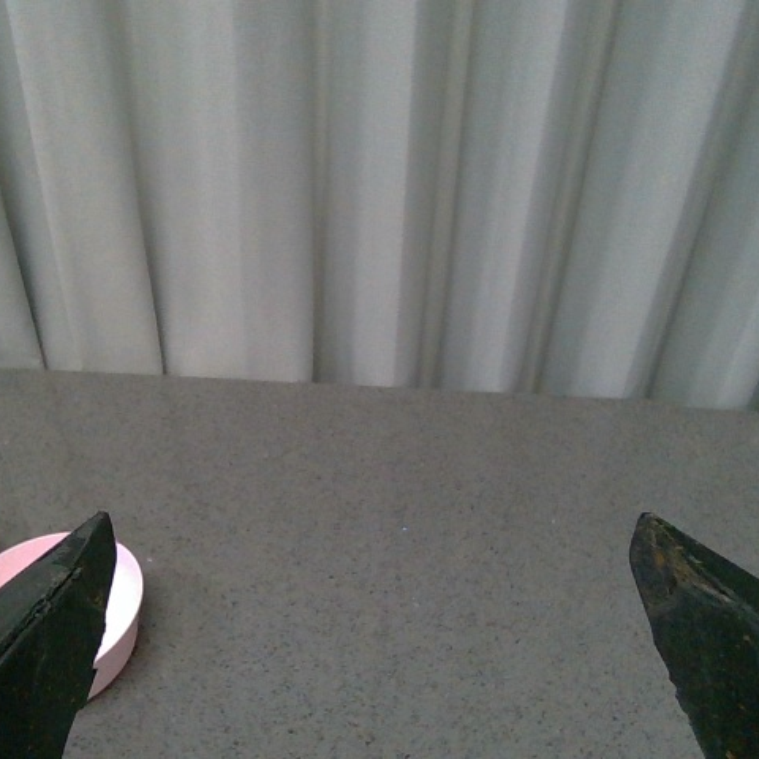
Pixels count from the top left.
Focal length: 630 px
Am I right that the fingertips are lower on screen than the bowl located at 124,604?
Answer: No.
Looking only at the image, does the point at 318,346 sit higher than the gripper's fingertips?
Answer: Yes.
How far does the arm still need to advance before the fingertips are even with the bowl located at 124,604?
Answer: Looks like 0.215 metres.
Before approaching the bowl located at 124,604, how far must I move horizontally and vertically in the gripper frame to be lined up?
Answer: To line the gripper up with the bowl located at 124,604 in its own frame, it should move 0.133 metres to the left and 0.267 metres down.
